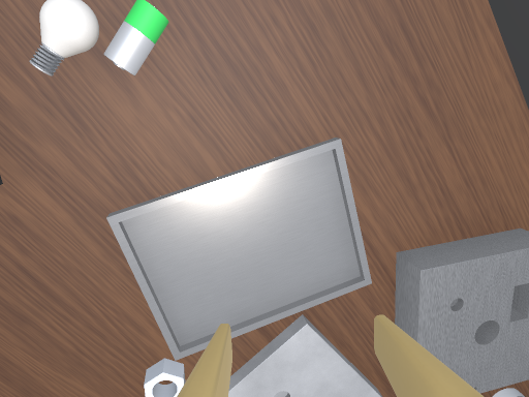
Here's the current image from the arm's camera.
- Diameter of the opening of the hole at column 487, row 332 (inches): 1.3
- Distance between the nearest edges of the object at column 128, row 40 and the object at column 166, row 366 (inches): 11.0
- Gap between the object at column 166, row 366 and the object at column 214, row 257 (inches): 0.4
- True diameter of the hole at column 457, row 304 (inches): 0.6
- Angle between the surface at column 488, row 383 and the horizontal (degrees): 0
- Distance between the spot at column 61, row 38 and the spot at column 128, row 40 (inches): 1.7
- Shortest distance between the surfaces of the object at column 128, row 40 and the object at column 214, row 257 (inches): 4.0
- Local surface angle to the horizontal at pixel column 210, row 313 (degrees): 0
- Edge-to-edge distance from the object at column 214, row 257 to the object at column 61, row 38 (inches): 4.6
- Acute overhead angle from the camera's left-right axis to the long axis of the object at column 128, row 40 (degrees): 54
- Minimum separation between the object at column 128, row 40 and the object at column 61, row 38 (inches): 0.3
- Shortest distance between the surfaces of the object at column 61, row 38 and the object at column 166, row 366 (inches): 11.2
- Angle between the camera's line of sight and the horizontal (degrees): 70
